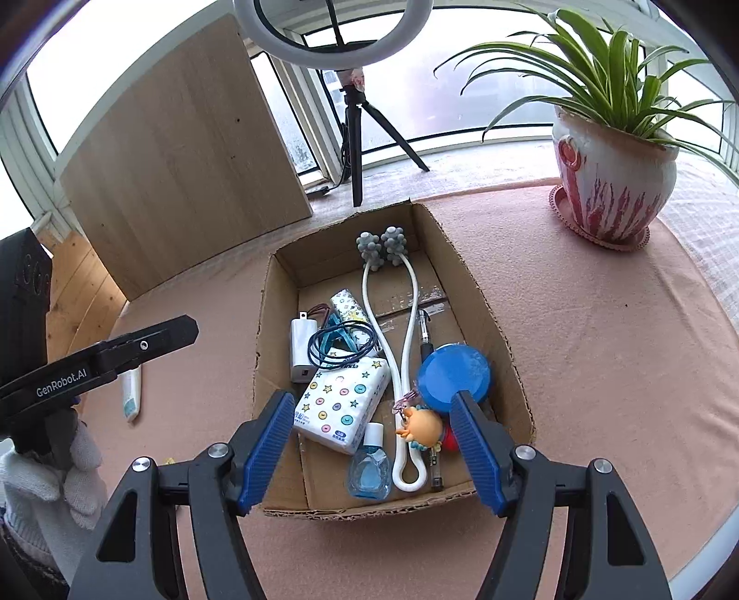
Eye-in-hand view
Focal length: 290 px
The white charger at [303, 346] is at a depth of 231 millimeters.
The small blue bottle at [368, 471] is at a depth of 173 millimeters.
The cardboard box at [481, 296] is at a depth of 180 millimeters.
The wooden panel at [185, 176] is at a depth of 366 millimeters.
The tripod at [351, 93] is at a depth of 315 millimeters.
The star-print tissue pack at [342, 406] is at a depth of 191 millimeters.
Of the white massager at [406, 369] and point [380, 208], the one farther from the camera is point [380, 208].
